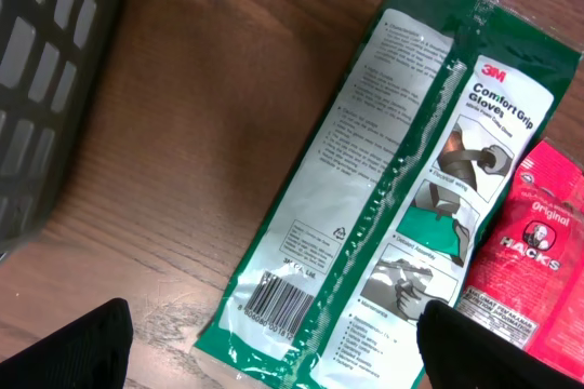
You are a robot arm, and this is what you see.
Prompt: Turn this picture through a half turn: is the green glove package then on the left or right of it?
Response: left

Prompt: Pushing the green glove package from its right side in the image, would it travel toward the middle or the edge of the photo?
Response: the middle

